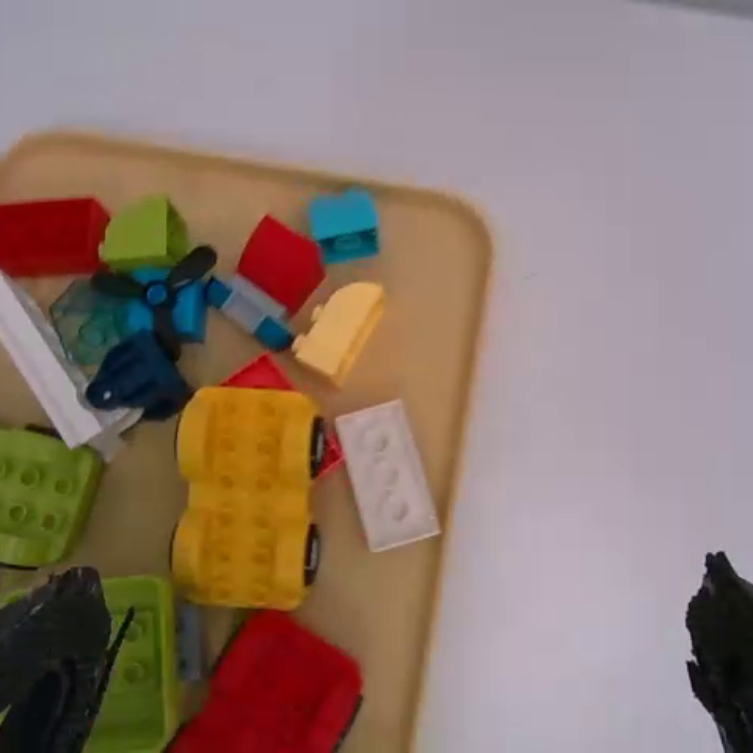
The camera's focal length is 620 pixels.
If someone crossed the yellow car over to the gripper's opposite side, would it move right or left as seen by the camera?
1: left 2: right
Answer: 2
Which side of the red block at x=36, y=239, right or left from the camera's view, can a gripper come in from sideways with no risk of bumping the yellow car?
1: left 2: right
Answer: 1
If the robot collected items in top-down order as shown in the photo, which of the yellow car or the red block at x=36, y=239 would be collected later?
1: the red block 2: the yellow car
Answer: 2
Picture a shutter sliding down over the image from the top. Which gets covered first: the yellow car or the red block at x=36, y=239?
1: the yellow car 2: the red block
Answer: 2
